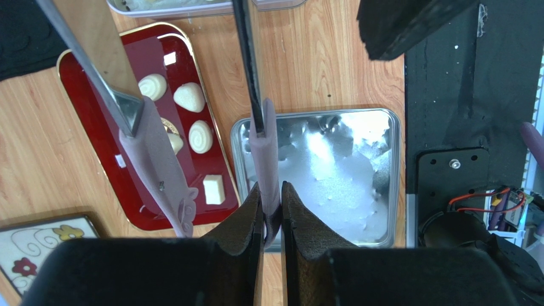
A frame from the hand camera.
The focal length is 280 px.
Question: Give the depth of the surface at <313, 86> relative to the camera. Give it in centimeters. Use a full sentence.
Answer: The camera is separated from the surface at <313, 86> by 29.4 centimeters.

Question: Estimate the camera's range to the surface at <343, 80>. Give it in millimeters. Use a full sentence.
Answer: The surface at <343, 80> is at a depth of 288 millimeters.

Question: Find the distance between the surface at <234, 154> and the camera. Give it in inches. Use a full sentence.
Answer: In this image, the depth of the surface at <234, 154> is roughly 13.1 inches.

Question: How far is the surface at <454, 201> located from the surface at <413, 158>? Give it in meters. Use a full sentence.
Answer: In the real scene, the surface at <454, 201> and the surface at <413, 158> are separated by 0.070 meters, point to point.

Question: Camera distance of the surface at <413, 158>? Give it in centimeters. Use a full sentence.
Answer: The surface at <413, 158> sits 30.6 centimeters from the camera.

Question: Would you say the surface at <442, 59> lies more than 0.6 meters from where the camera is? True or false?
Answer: false

